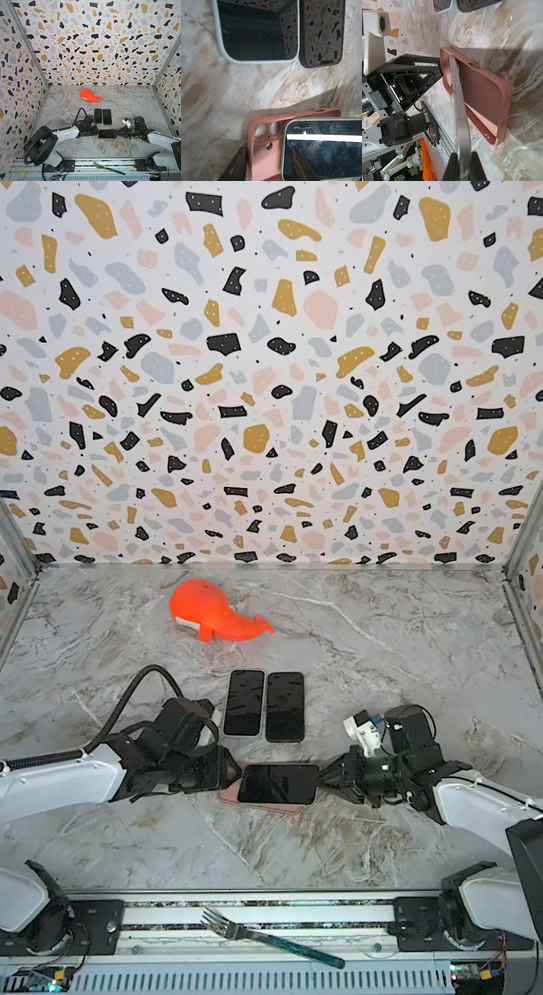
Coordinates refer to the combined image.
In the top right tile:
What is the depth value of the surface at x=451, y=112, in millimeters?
281 millimeters.
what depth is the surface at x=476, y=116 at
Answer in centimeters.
17.1 centimeters.
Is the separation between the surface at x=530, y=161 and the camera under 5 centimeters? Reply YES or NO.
NO.
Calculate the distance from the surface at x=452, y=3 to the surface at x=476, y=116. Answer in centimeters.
13.0 centimeters.
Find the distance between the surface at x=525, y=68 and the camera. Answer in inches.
3.9 inches.
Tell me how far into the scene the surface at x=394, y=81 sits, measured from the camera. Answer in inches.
7.9 inches.
